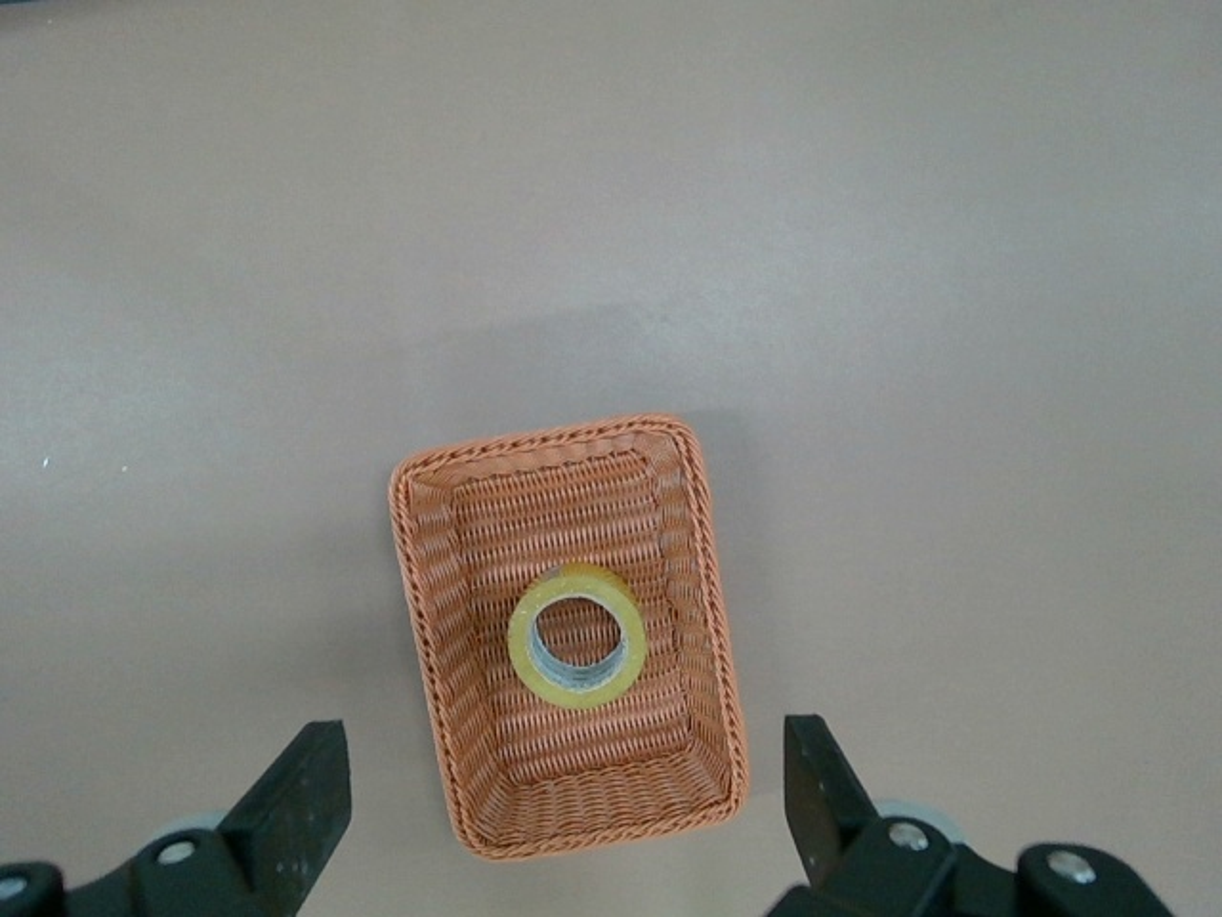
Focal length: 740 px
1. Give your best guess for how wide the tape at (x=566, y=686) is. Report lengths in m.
around 0.110 m
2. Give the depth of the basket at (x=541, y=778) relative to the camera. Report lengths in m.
around 0.654 m
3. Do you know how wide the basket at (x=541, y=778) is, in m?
around 0.244 m
